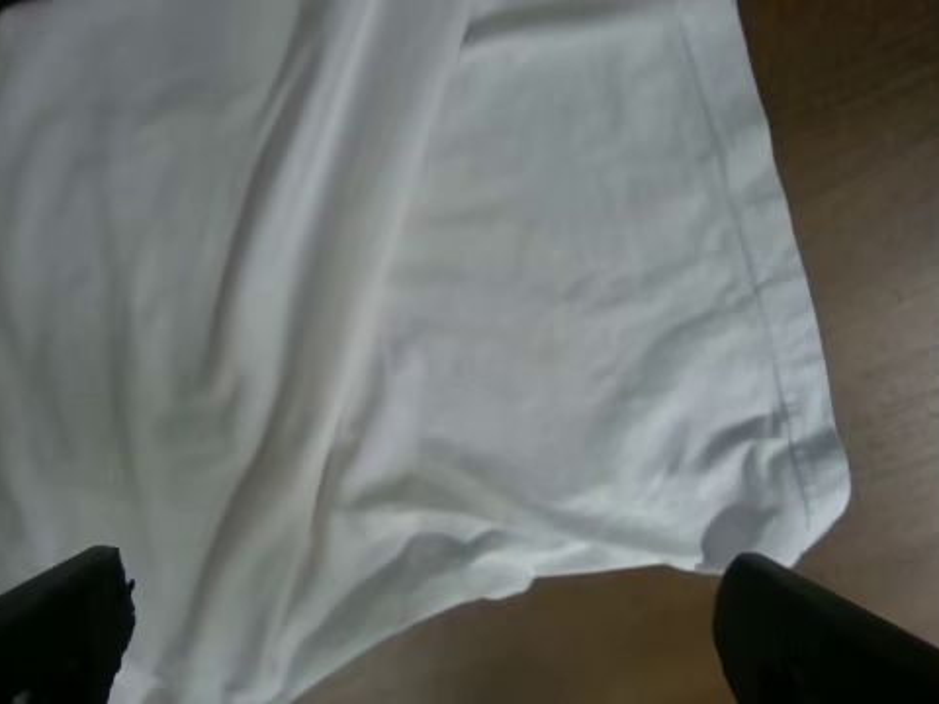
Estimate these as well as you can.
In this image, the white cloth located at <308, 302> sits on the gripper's left.
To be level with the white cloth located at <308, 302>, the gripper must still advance 24 cm.
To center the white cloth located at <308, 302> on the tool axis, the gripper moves 6 cm left and 4 cm down.
